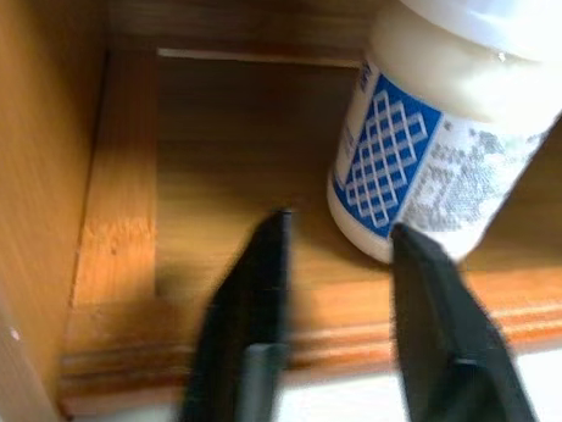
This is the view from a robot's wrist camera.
<question>Give an estimate of the distance between the surface at (372,243) and the surface at (150,53).</question>
<answer>15.1 centimeters.</answer>
<question>Please identify which of the surface at (116,237) and the surface at (131,32) is nearest the camera.</question>
<answer>The surface at (116,237).</answer>
<question>I'm wondering how far the surface at (371,160) is from the surface at (376,205).</question>
<answer>1.5 centimeters.</answer>
<question>In the actual world, the surface at (163,375) is how far from the surface at (116,237)?</question>
<answer>5.0 centimeters.</answer>
